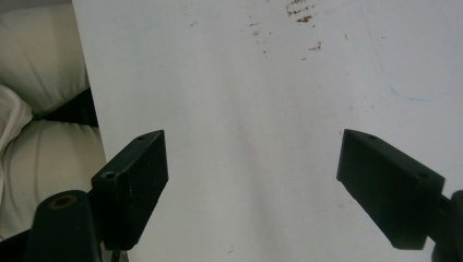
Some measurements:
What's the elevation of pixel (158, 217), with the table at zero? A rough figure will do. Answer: Approx. 0 millimetres
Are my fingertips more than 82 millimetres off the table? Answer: Yes
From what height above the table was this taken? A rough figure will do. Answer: Approx. 236 millimetres
